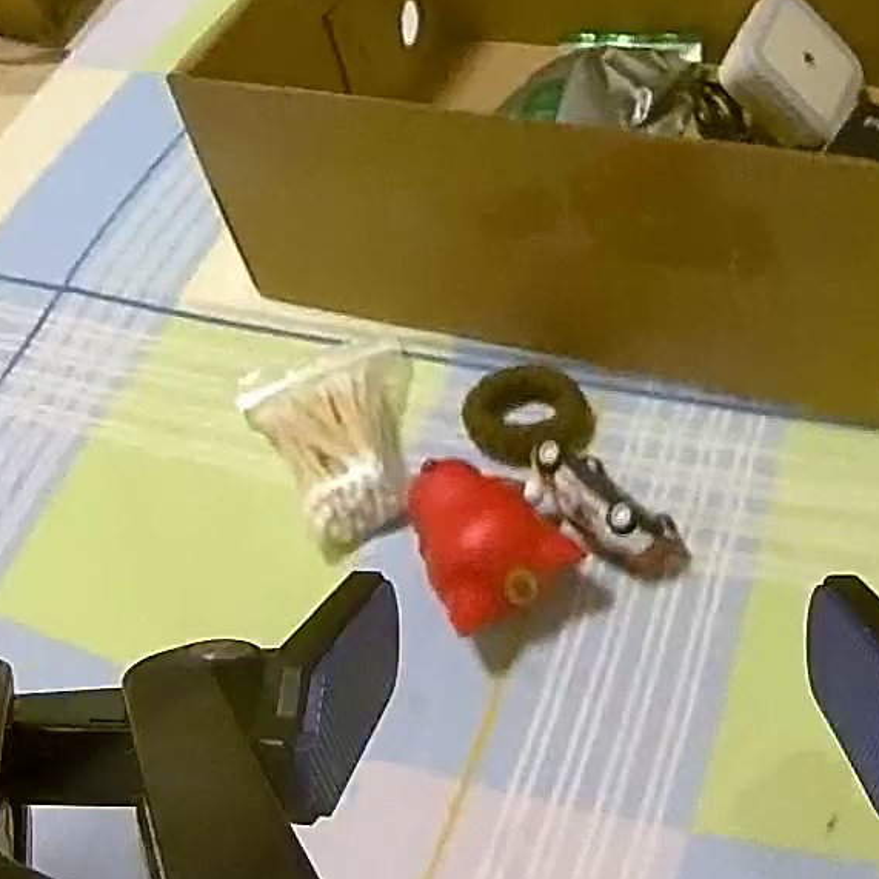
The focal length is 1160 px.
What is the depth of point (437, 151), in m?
0.40
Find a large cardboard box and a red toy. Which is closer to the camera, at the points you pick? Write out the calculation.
Large cardboard box: at (360, 157), depth ~ 41.3 cm
Red toy: at (490, 553), depth ~ 36.9 cm
Compare the depths: 36.9 < 41.3
Answer: red toy
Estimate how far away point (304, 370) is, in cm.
47.0
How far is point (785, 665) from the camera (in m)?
0.37
